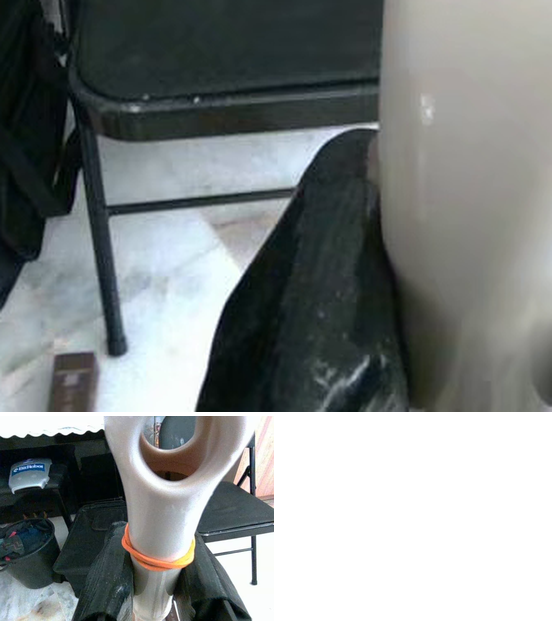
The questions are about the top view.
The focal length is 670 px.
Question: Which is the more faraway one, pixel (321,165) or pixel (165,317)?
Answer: Pixel (165,317).

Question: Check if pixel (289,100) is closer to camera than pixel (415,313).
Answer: Nope.

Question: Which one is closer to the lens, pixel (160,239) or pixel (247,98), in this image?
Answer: Pixel (247,98).

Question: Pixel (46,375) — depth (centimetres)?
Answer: Around 84.7 cm.

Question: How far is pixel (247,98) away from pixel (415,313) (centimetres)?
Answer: Around 48.9 cm.

